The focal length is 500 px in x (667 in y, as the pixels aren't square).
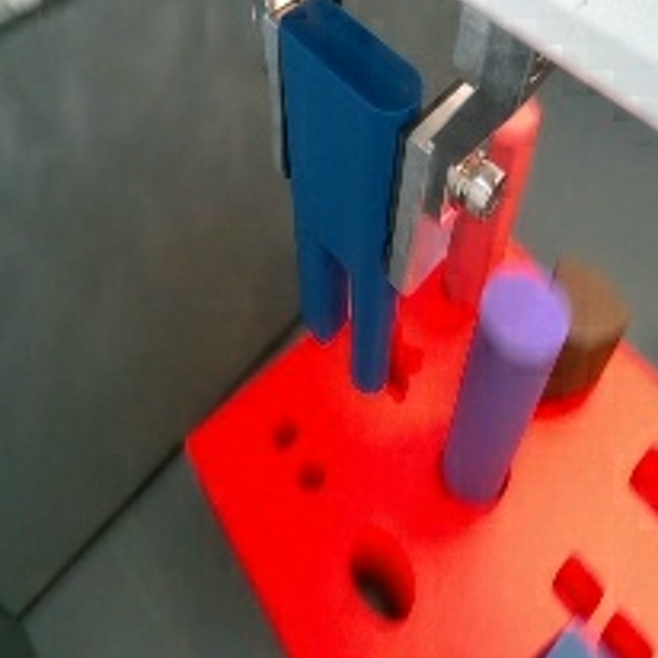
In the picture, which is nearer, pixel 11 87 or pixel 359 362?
pixel 359 362

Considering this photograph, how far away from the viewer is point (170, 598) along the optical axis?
11.41 inches

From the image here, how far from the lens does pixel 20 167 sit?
0.275m

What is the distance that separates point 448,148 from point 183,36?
0.273m

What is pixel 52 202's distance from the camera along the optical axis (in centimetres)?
28.4

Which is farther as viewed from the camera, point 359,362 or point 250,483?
point 250,483

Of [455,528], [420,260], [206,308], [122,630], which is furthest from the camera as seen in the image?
[206,308]

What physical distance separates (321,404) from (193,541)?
0.102m

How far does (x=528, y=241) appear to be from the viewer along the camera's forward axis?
16.24 inches

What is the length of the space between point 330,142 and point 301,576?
17.4 cm

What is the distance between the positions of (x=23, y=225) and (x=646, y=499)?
14.40 inches

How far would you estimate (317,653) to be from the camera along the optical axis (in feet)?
0.757

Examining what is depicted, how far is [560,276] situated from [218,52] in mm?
243

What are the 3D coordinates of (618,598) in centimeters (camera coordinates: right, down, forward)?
(13.6, 9.5, 23.8)

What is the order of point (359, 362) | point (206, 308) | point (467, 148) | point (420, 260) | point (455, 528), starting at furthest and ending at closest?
point (206, 308) → point (455, 528) → point (359, 362) → point (420, 260) → point (467, 148)

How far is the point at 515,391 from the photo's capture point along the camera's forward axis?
0.194m

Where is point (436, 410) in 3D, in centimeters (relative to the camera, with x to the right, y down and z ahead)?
(6.1, 3.4, 28.6)

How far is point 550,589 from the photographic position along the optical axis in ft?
0.791

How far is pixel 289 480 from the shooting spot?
268 millimetres

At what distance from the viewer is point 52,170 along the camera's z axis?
284 mm

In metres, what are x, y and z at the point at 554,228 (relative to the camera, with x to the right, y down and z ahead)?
(0.189, -0.063, 0.418)

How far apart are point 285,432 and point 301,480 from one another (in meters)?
0.025

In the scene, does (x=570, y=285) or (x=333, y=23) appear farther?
(x=570, y=285)
